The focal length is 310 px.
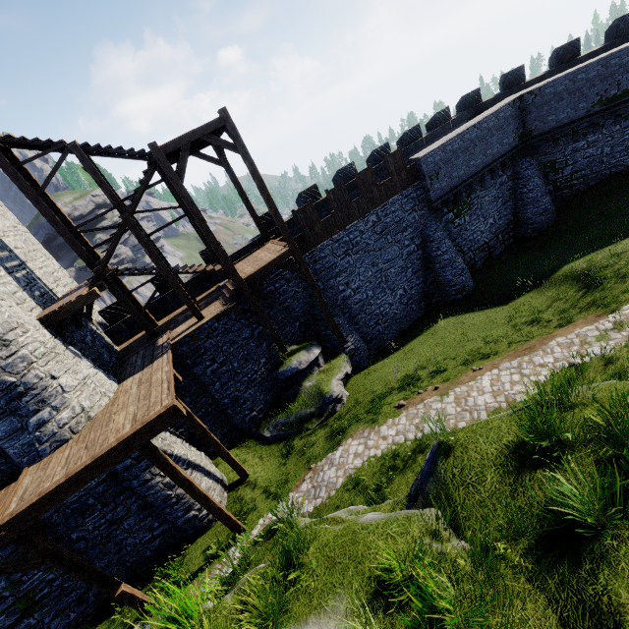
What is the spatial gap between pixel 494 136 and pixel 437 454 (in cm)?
2049

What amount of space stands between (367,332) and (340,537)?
14.8 metres

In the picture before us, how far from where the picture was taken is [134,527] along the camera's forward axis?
451 inches

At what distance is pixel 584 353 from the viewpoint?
10.9 metres

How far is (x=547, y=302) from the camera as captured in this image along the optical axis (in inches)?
607

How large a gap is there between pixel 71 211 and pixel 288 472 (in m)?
91.3

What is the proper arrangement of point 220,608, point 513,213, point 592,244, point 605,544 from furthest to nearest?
point 513,213
point 592,244
point 220,608
point 605,544

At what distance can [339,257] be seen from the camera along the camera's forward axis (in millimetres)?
17250

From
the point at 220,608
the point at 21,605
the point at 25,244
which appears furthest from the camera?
the point at 25,244

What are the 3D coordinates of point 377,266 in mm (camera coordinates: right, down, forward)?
(3726, -2802, 18484)

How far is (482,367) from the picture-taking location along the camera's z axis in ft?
41.9

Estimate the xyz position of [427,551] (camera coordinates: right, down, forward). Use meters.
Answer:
(1.54, 3.26, 4.32)

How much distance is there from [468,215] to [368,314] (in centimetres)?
934

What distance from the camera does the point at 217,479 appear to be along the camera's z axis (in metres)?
12.8

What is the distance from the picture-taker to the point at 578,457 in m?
4.65

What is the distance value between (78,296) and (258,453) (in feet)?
31.9

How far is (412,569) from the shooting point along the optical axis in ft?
14.2

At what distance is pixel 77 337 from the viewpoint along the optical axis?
1291 centimetres

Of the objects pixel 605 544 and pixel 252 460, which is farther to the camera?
pixel 252 460

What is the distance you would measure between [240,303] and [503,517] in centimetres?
1292

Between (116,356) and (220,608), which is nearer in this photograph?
(220,608)

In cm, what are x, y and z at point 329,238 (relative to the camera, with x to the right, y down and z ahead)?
(81, -404, 1669)

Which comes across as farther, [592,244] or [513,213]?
[513,213]
